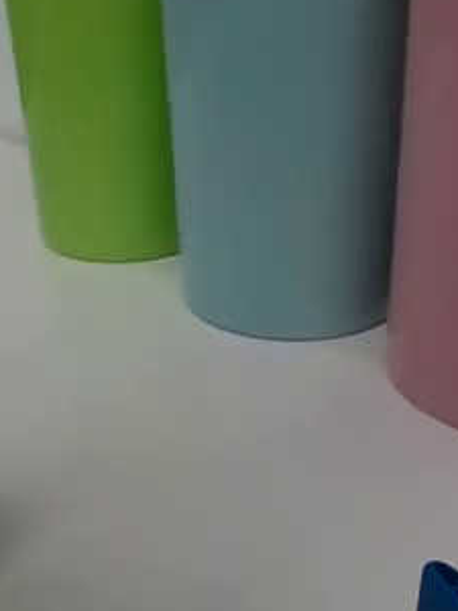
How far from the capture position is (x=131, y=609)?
1.011 feet

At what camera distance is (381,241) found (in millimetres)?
489

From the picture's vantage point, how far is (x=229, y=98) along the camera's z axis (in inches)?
17.67

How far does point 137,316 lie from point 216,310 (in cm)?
5.7

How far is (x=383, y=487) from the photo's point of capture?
1.239ft

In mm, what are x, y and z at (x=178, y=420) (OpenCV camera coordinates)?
(-28, 62, 429)

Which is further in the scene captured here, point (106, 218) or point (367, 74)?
point (106, 218)

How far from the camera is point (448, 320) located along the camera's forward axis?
1.333 ft

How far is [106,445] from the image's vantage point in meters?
0.409

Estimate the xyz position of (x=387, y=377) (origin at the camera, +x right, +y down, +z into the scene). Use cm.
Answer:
(8.9, 4.2, 46.7)

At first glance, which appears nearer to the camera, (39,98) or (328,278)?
(328,278)

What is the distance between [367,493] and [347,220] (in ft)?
0.544

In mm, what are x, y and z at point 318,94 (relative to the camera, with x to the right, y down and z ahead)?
(45, -109, 435)

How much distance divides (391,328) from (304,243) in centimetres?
6.9

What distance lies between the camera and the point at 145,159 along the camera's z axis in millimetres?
589

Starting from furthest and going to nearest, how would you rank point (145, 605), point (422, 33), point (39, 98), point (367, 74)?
point (39, 98) → point (367, 74) → point (422, 33) → point (145, 605)

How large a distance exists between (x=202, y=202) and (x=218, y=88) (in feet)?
0.238

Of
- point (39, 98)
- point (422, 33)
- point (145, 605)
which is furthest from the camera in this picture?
point (39, 98)

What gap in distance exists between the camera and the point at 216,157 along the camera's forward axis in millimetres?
471

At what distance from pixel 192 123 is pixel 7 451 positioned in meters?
0.215

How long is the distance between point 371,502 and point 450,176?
150 mm

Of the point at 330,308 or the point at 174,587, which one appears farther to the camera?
the point at 330,308

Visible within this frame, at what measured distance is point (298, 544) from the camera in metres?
0.344
